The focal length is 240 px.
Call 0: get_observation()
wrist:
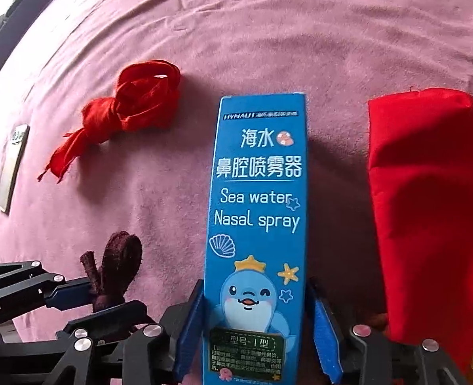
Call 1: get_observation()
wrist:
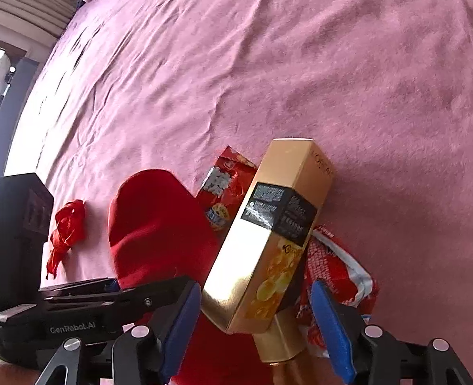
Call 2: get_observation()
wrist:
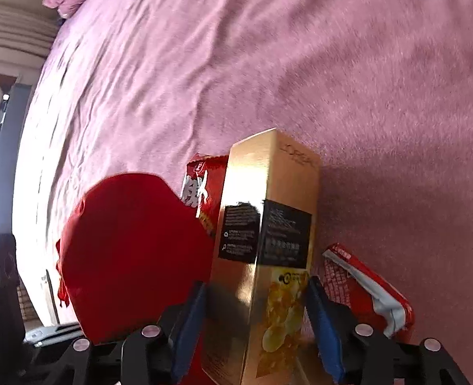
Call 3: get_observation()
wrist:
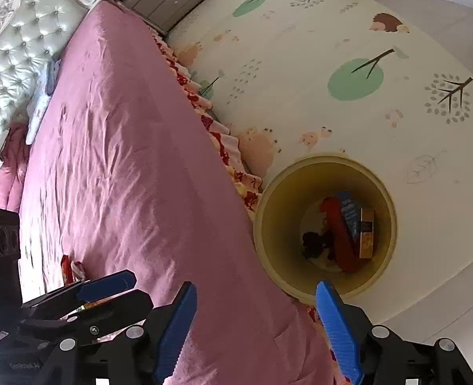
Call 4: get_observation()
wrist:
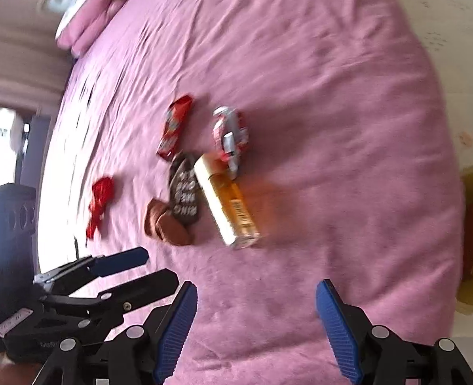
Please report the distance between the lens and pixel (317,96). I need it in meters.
0.246
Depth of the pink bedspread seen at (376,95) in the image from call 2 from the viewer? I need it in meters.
0.123
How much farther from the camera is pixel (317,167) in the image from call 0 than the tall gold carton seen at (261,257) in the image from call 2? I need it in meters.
0.055
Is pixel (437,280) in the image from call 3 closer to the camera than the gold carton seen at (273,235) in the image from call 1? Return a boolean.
false
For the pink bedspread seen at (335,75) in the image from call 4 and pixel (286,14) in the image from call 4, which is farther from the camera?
pixel (286,14) in the image from call 4
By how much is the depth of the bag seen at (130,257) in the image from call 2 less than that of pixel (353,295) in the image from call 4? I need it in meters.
0.066
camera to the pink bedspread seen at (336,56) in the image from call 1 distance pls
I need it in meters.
0.186
